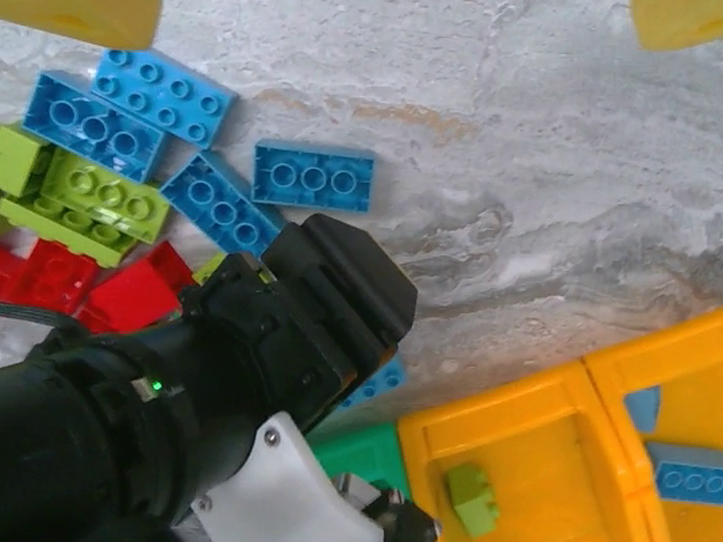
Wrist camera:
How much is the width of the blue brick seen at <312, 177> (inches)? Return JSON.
{"result_in": 1.3}
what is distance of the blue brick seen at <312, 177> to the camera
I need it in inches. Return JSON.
{"result_in": 11.3}
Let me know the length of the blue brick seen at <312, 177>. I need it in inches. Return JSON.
{"result_in": 2.5}
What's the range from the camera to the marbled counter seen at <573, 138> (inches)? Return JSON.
{"result_in": 12.1}
